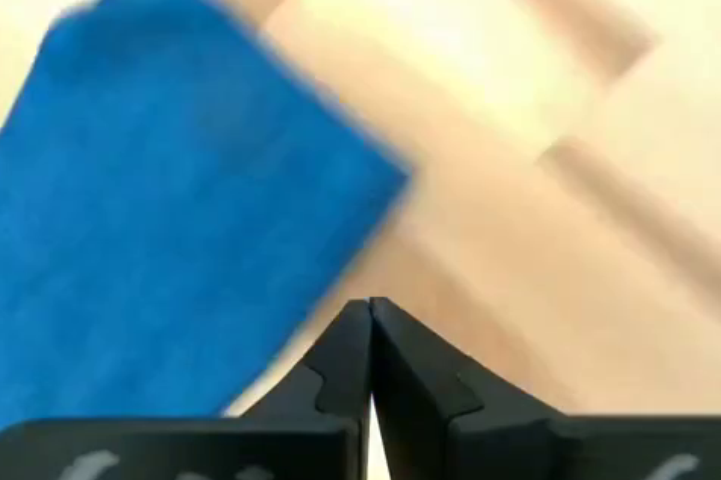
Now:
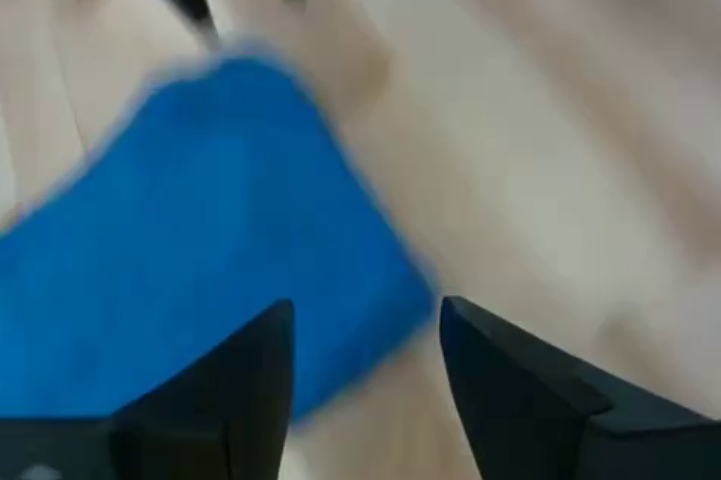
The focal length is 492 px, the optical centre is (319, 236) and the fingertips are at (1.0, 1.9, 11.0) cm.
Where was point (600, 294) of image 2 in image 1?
[535, 128]
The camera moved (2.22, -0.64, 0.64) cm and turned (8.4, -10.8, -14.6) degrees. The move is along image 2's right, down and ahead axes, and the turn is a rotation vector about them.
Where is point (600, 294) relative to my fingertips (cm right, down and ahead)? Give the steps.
In image 1: (535, 128)
Lens distortion: small
Without the rotation = (535, 128) rotated by (-8.4, 10.8, 14.6) degrees = (666, 269)
Disparity in x = 666 - 600 = 66 px
Pixels from centre = 666 - 319 = 347 px
Depth = (focal length × move right - pixels from centre × move ahead) / disparity = (492 × 2.22 - 347 × 0.64) / 66 = (1092.24 - 222.08) / 66 = 870.16 / 66 = 13.2 cm
Right of the camera = (x - centre x) × depth / focal length = (600 - 319) × 13.2 / 492 = 7.5 cm
Down from the camera = (y - centre y) × depth / focal length = (294 - 236) × 13.2 / 492 = 1.6 cm
From the fingertips = (right, down, depth) - fingertips = (7.5, 1.6, 13.2) - (1.0, 1.9, 11.0) = (6.5, -0.3, 2.2) cm
Between the fingers? no
